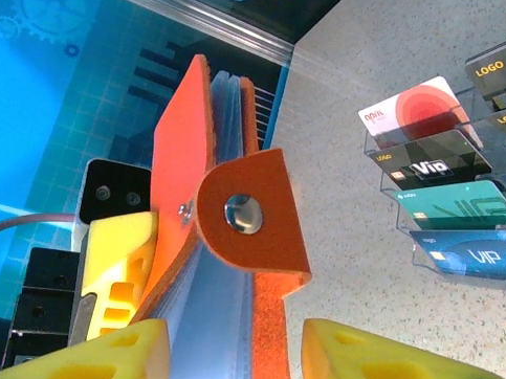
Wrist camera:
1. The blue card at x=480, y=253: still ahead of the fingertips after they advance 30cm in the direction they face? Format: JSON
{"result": false}
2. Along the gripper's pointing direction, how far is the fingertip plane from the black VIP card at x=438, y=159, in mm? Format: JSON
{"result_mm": 186}
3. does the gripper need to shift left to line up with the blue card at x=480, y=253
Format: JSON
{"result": false}
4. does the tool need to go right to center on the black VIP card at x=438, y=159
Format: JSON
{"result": true}
